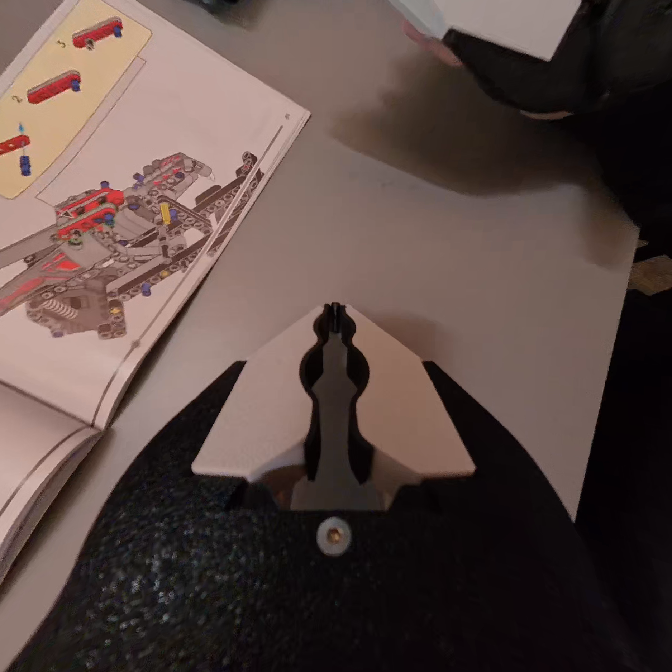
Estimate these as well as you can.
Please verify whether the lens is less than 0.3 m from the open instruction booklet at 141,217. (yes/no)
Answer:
Yes.
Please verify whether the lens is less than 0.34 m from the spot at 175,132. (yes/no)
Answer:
Yes.
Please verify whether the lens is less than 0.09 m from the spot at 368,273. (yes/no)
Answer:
No.
